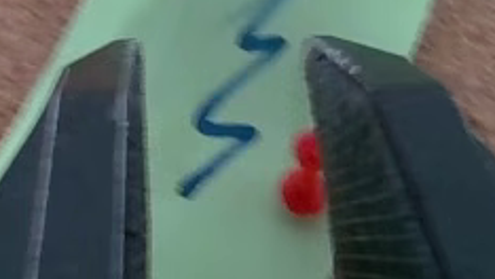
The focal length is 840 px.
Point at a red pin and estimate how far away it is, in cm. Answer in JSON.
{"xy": [299, 174], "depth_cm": 12.0}
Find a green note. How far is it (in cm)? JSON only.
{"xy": [231, 75], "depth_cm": 13.0}
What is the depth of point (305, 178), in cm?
12.0
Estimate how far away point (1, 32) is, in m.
0.14
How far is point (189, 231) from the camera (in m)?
0.12
